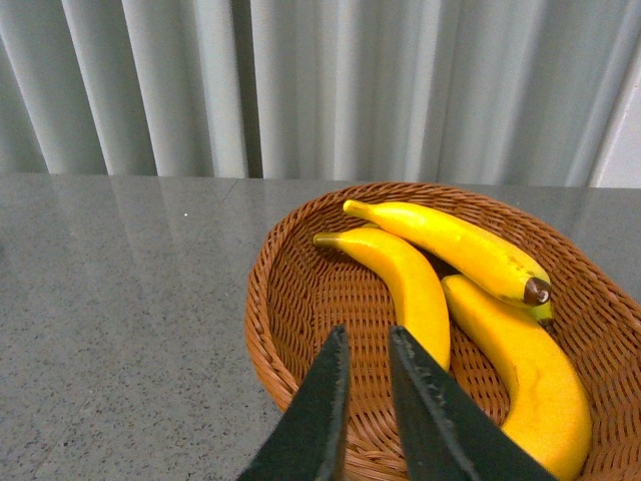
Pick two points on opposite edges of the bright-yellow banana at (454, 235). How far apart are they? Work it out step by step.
True size ≈ 3.7 cm
Edge pixels: (441, 259), (463, 220)
Size in the image = √((463 - 441)² + (259 - 220)²) = 45 px
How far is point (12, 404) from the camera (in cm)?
26.7
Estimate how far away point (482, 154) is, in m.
0.649
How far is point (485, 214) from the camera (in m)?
0.407
